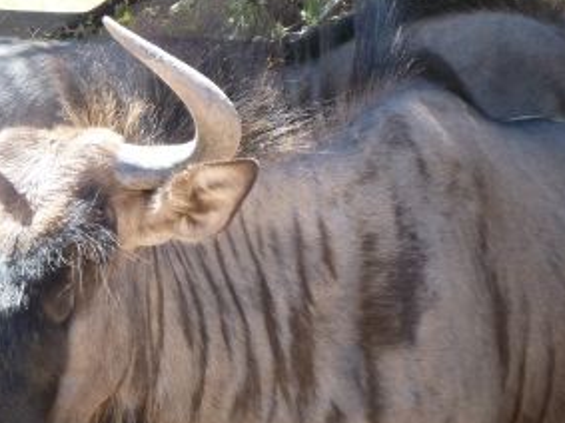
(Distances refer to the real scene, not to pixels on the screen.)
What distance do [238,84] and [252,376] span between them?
1033 millimetres

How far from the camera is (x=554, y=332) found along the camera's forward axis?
337 inches

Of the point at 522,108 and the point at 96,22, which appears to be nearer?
the point at 522,108

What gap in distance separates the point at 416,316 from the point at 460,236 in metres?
0.35

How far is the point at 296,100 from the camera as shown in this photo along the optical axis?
9011 mm

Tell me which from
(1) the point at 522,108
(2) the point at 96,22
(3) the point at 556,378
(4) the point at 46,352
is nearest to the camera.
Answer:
(4) the point at 46,352

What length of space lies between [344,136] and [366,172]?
23 centimetres

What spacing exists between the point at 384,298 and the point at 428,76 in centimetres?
111

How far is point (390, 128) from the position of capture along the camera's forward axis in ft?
27.8

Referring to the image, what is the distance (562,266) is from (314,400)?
1.07 m

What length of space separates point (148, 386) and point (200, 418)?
0.17m

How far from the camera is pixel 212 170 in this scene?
719 centimetres

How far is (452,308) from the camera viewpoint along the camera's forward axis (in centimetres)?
802

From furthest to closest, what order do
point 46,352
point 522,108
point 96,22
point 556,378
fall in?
point 96,22 > point 522,108 > point 556,378 > point 46,352

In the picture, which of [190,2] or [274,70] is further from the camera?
[190,2]

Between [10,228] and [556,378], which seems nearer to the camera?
[10,228]

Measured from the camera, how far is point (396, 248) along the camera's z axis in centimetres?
807

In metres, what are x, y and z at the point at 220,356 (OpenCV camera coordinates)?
(-0.13, 0.29, 7.94)

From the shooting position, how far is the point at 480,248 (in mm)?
8321

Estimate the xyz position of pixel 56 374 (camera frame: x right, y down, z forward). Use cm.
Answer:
(-42, 30, 723)

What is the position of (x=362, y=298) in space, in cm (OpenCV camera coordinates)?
(16, 18, 798)

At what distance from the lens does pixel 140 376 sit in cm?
780

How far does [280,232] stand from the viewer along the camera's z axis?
26.6ft
